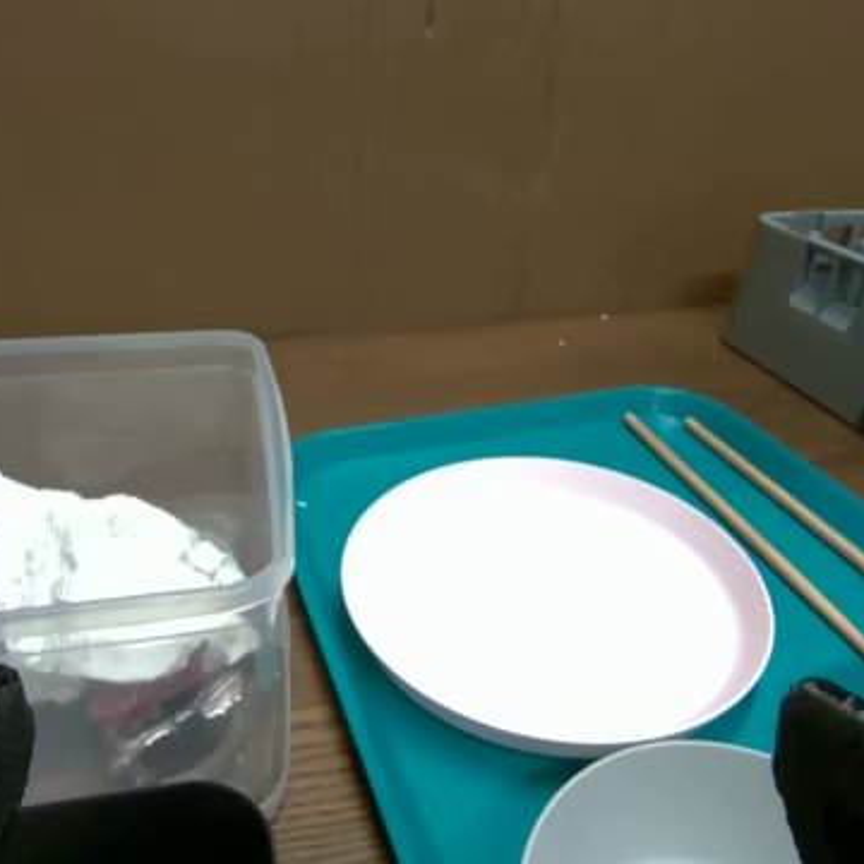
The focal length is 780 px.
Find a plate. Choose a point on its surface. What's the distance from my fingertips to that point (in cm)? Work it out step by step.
Where the fingertips would meet: at (400, 711), depth ≈ 9.5 cm
Plate: at (558, 598), depth ≈ 35.8 cm
Ahead = object depth - fingertip depth = 35.8 - 9.5 = 26.3 cm
Right of the fingertips ≈ 7.0 cm
Down from the fingertips ≈ 4.1 cm
Straight-line distance = sqrt(ahead^2 + right^2 + down^2) = sqrt(26.3^2 + 7.0^2 + 4.1^2) = 27.5 cm
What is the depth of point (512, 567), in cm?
37.5
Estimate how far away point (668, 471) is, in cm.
46.0
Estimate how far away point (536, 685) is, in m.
0.313
